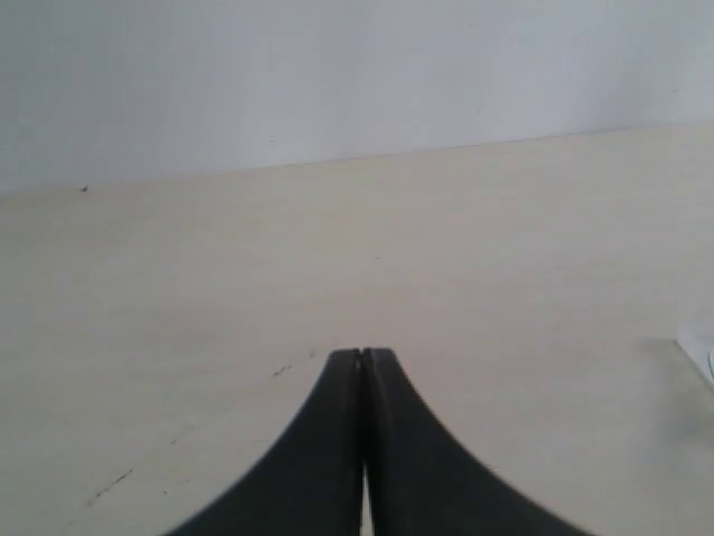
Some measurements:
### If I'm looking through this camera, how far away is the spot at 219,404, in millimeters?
The camera is 358 mm from the spot at 219,404.

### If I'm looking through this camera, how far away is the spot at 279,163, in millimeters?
The camera is 675 mm from the spot at 279,163.

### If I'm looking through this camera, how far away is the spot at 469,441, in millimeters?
The camera is 321 mm from the spot at 469,441.

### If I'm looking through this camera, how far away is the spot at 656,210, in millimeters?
The camera is 525 mm from the spot at 656,210.

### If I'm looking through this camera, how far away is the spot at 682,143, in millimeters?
The camera is 645 mm from the spot at 682,143.

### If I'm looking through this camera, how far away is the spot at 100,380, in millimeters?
The camera is 383 mm from the spot at 100,380.

